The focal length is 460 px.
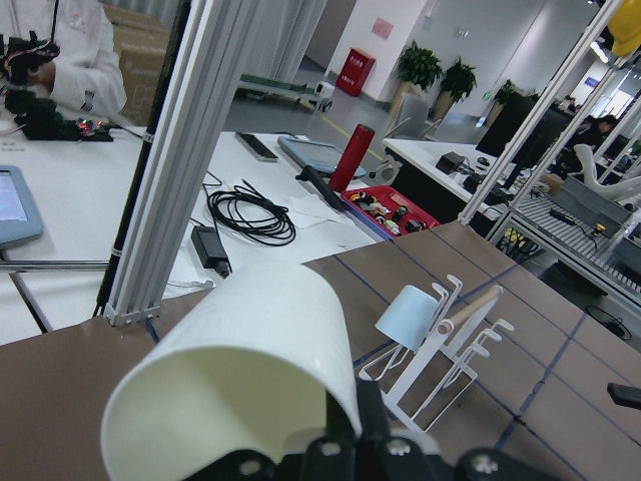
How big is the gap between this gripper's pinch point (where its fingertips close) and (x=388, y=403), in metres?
0.588

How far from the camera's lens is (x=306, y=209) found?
1.320 m

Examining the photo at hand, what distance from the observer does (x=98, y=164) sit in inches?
41.66

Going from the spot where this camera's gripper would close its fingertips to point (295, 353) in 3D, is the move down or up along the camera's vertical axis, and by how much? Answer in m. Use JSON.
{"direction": "up", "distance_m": 0.026}

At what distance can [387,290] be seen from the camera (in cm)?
99.8

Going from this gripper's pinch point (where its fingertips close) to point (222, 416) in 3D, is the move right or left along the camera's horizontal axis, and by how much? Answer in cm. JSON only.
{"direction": "left", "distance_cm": 5.3}

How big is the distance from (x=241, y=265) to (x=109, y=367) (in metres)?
0.437

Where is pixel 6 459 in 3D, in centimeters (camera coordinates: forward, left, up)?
(43.9, 30.2, -20.7)

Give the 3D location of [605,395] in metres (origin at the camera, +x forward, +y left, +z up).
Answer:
(1.029, -0.628, -0.340)

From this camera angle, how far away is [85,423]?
0.500 meters

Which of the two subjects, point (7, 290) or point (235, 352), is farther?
point (7, 290)

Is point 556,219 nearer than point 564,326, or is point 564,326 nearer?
point 564,326

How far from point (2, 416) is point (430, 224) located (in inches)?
51.32

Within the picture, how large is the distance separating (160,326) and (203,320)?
54.3 cm

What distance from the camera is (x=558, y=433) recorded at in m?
0.844

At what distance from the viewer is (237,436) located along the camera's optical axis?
0.614 feet

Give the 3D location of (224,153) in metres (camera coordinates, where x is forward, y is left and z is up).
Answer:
(1.390, 0.294, 0.265)

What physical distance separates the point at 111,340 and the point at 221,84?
35.3cm

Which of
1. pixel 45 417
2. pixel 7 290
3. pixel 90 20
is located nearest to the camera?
pixel 45 417

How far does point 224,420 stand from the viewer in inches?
7.46

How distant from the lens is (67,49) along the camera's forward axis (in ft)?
4.282

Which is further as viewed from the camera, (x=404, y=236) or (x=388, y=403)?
(x=404, y=236)

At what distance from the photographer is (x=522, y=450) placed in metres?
0.764

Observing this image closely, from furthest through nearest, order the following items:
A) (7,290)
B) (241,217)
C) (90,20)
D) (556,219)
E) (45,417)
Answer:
1. (556,219)
2. (90,20)
3. (241,217)
4. (7,290)
5. (45,417)

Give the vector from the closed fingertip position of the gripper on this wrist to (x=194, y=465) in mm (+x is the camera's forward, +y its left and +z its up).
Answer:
(14, 60, -26)

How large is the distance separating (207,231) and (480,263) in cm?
79.4

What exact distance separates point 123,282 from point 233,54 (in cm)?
30.6
